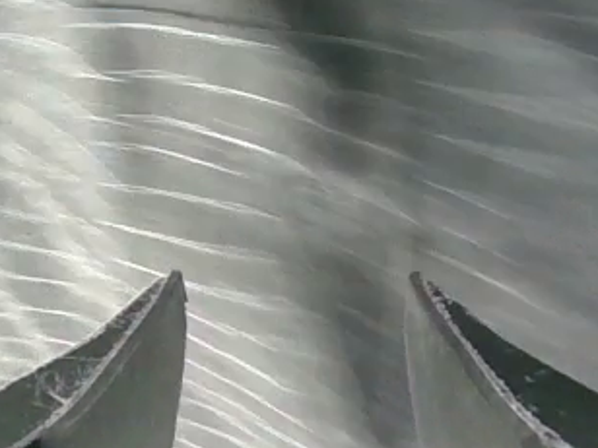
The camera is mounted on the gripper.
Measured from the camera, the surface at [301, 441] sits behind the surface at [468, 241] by 9 centimeters.
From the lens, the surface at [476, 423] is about 9 centimeters away.
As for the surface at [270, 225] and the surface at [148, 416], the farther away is the surface at [270, 225].
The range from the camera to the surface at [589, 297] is 16 centimeters.
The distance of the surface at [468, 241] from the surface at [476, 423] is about 7 centimeters.
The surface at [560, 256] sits 15 centimeters from the camera.
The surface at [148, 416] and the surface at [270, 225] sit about 9 centimeters from each other.
